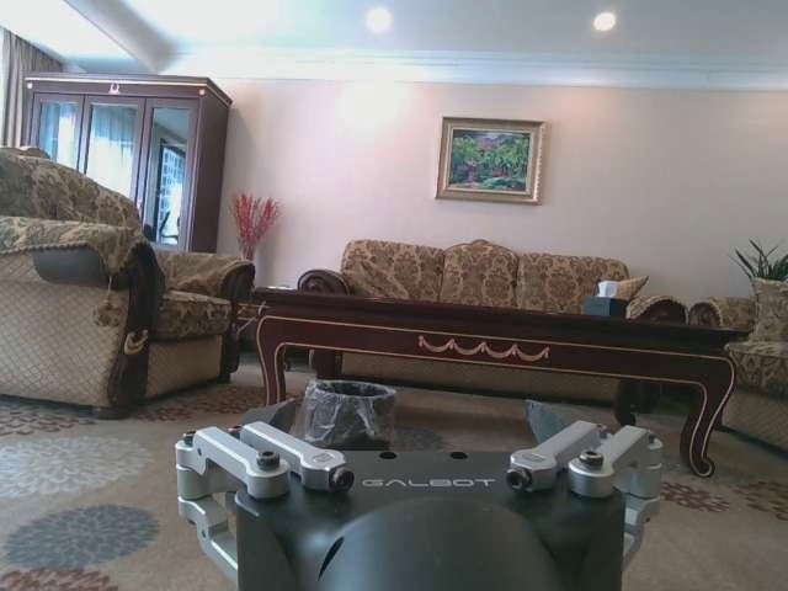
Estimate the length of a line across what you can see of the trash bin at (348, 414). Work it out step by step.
Real span ≈ 22.4 cm
Edges: (303, 414), (393, 414)
Span in the image = 393 − 303 = 90 px
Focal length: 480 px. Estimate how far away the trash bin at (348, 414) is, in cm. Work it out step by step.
Distance = focal length × real span / span in the image = 480 × 22.4 / 90 = 119.5 cm
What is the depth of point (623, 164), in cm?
363.3
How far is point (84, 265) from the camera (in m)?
1.531
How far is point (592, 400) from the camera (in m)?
2.734
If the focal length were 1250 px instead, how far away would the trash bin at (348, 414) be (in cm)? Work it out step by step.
Distance = focal length × real span / span in the image = 1250 × 22.4 / 90 = 311.1 cm
